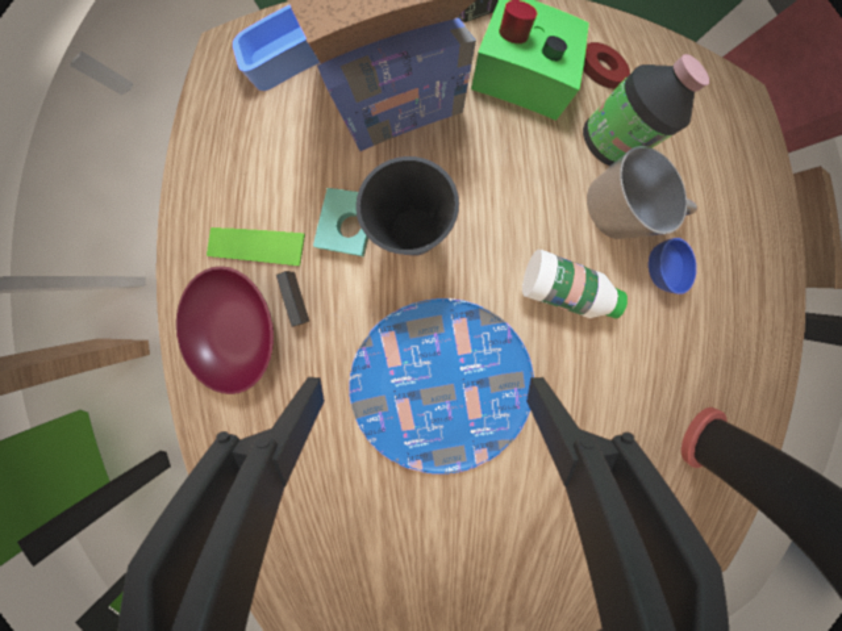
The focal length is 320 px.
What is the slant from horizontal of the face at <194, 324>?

45°.

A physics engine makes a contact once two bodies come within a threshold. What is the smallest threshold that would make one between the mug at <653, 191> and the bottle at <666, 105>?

6mm.

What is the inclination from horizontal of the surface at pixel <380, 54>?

0°.

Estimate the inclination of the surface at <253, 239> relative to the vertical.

90°.

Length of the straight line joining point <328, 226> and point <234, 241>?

118mm.

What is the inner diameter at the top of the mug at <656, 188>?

81mm.

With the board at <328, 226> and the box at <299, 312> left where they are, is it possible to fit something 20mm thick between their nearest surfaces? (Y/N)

Y.

